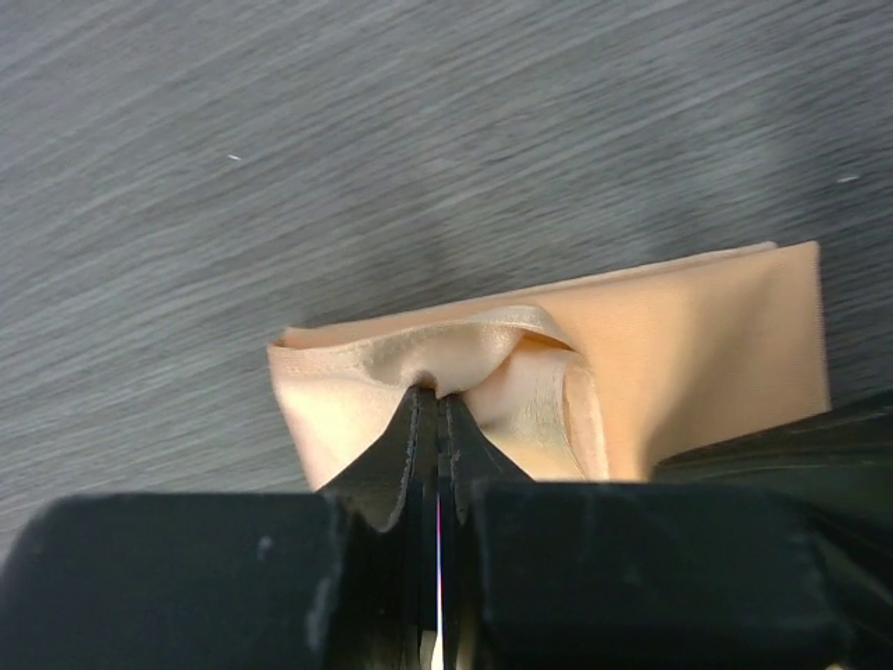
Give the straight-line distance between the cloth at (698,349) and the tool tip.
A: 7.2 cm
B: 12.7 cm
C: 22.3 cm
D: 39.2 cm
A
